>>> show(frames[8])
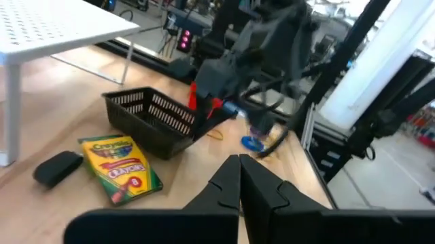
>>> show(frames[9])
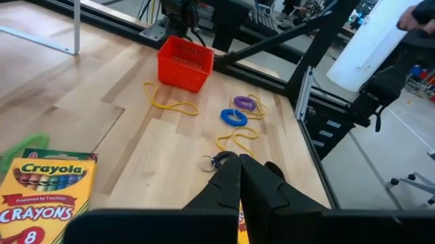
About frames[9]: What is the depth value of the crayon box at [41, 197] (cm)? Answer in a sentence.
The crayon box at [41, 197] sits 20.2 centimeters from the camera.

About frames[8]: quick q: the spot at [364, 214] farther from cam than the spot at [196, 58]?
no

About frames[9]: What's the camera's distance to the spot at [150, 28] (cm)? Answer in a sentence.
Along the camera's viewing axis, the spot at [150, 28] is 61.1 centimeters out.

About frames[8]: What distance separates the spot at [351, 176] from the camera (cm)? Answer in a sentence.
The distance between the camera and the spot at [351, 176] comes out to 267.2 centimeters.

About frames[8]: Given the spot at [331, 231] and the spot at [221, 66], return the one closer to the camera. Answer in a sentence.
Depth-wise, of the spot at [331, 231] and the spot at [221, 66], the nearer is the spot at [331, 231].

